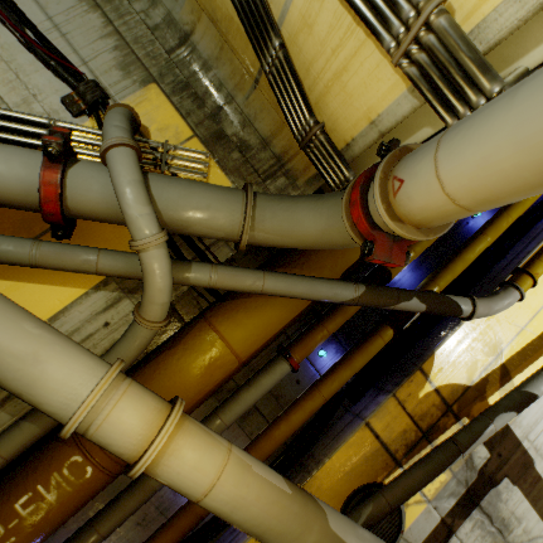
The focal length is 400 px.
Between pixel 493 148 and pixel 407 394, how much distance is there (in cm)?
360

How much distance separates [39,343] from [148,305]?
92 cm

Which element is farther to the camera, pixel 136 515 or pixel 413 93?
pixel 136 515

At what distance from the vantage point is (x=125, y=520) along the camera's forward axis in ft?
12.8

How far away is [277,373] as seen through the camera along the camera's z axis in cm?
435

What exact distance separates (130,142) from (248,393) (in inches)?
105

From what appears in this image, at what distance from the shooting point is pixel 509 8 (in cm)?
190

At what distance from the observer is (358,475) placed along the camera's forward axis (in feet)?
14.5

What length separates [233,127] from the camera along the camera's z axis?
4.42 m

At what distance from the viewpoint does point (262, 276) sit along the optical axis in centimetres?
396

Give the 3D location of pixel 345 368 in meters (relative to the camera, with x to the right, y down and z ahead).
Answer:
(0.86, 1.12, 4.56)

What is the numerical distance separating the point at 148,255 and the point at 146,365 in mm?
1222

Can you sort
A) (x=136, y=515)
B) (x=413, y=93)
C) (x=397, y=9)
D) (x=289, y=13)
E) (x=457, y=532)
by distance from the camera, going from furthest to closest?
1. (x=457, y=532)
2. (x=136, y=515)
3. (x=289, y=13)
4. (x=413, y=93)
5. (x=397, y=9)

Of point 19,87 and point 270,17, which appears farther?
point 19,87

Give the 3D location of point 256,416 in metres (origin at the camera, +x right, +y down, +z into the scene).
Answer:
(-0.17, 1.70, 4.66)

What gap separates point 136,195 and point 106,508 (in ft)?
9.86

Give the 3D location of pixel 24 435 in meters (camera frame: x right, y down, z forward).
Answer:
(-2.09, 1.40, 3.45)

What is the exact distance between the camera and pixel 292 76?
3416mm

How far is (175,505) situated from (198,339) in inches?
77.7

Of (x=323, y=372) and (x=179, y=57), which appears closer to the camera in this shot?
(x=179, y=57)

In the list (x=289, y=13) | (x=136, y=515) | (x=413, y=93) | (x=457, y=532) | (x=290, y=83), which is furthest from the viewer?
(x=457, y=532)

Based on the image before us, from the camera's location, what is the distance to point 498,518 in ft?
15.9

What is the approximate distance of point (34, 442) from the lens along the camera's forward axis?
11.6 feet
